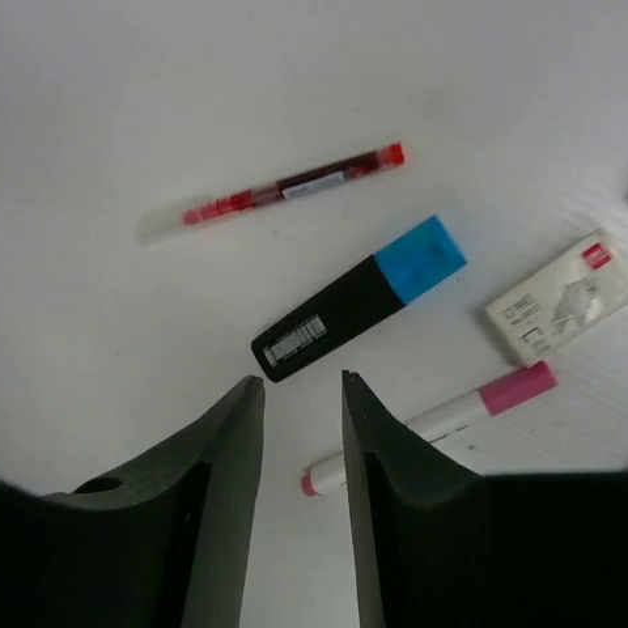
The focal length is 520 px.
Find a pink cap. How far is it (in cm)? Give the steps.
Pixel: (522, 385)
Opposite edges: (484, 404), (549, 371)
Span in pixels = sqrt((549 - 484)**2 + (404 - 371)**2) = 73 px
Actual span ~ 3.0 cm
Depth = focal length * actual span / span in pixels = 520 * 3.0 / 73 = 21.4 cm
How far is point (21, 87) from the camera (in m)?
0.299
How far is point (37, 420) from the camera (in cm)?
29.6
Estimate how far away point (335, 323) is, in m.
0.230
